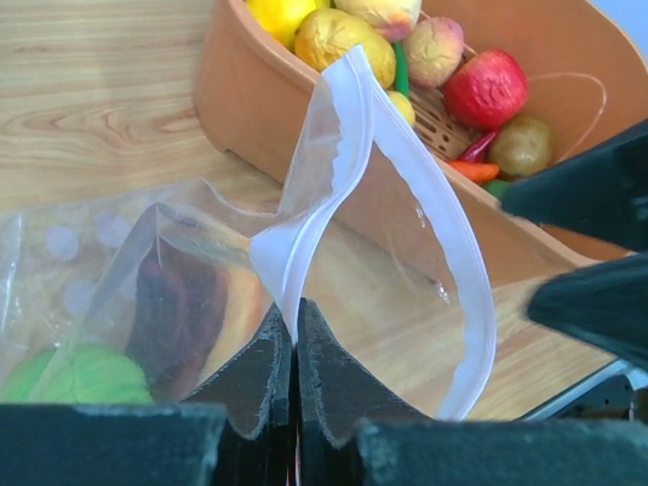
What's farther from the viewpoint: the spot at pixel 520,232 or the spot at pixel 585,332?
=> spot at pixel 520,232
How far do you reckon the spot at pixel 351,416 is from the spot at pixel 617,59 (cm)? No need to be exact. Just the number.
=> 55
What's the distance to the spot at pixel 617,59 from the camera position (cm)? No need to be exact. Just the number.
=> 51
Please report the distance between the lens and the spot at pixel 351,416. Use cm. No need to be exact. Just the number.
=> 7
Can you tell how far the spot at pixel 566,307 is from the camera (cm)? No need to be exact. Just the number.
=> 16
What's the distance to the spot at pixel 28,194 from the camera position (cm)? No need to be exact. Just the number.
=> 38
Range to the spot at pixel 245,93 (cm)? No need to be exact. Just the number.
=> 37
